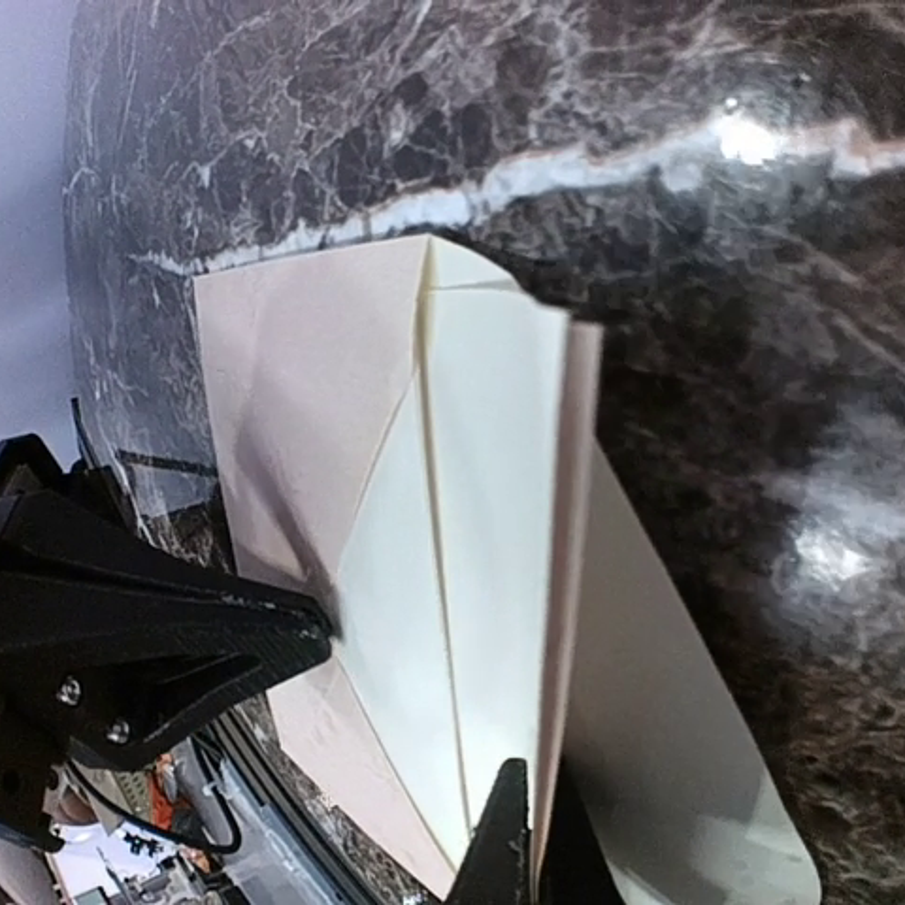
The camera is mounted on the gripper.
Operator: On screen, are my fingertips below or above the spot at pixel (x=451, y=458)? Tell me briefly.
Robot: In the photo, the fingertips are below the spot at pixel (x=451, y=458).
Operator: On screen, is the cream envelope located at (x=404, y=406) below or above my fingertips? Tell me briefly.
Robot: The cream envelope located at (x=404, y=406) appears above the fingertips in the shot.
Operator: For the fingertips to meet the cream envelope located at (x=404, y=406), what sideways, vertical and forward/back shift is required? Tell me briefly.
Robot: Approximately 2.0 cm left, 5.2 cm up and 2.9 cm forward.
